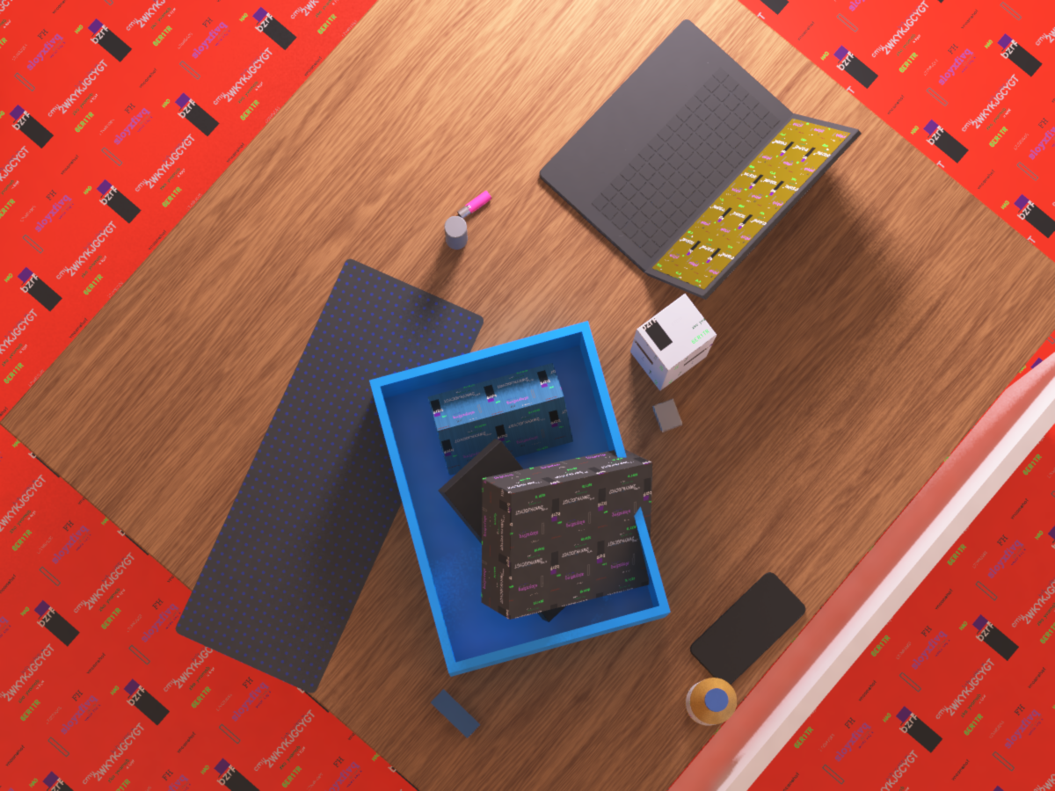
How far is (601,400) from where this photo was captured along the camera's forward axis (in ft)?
11.512

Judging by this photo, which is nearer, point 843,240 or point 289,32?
point 843,240

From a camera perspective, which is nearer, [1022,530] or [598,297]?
[598,297]

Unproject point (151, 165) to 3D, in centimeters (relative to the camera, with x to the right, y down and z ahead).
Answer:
(-63.9, -39.1, 451.6)

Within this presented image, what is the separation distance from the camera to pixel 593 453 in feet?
11.866

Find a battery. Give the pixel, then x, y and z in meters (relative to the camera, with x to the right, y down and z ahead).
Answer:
[474, 205], at (-0.073, -0.262, 3.653)

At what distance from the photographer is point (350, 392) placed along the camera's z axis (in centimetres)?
362.9

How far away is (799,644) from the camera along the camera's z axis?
420.1cm

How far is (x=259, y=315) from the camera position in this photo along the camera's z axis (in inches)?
143.44

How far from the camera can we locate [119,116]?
14.854 feet

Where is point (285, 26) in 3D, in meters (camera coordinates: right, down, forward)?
(-0.415, -0.632, 4.551)

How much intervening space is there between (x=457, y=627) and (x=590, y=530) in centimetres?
25.8

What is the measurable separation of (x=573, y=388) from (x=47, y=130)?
133.0 cm

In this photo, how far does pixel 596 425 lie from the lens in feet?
11.883

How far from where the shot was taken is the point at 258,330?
3.641 meters

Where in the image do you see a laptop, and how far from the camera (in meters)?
(692, 163), 3.664 meters

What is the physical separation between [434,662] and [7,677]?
1.102 metres

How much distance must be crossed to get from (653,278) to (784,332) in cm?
19.5

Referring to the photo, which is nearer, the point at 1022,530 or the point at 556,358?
the point at 556,358
